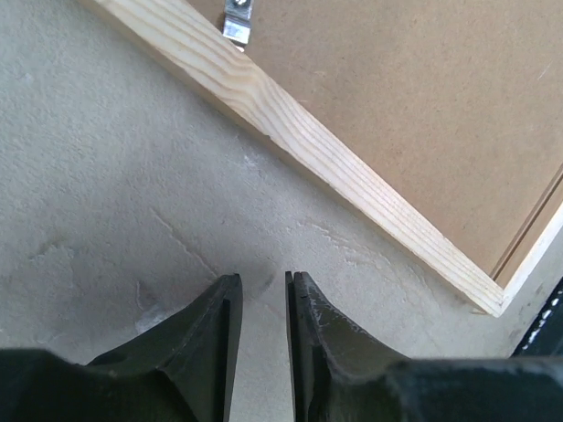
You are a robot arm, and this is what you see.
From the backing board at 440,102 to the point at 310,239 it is 77 mm.
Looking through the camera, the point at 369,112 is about 146 mm away.
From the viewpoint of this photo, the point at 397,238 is 159 mm away.
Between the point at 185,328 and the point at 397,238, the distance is 98 mm.
